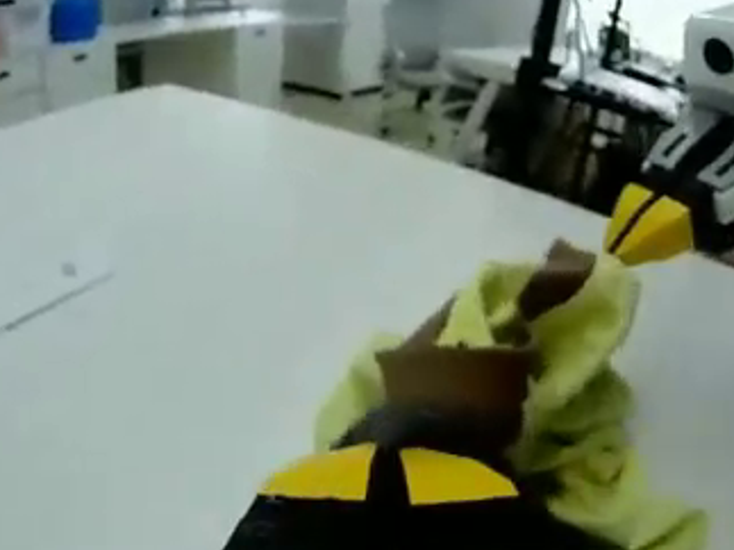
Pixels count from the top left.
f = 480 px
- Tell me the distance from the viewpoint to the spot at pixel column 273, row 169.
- 0.569 m
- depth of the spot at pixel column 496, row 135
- 2.053 m
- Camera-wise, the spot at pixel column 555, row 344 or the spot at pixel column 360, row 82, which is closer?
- the spot at pixel column 555, row 344
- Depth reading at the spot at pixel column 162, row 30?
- 2.205 m
